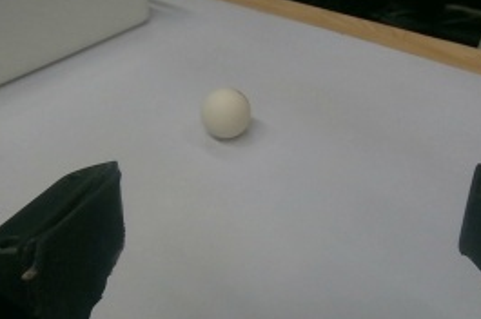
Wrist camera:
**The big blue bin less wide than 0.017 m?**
Big blue bin not found.

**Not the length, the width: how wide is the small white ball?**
0.037 m.

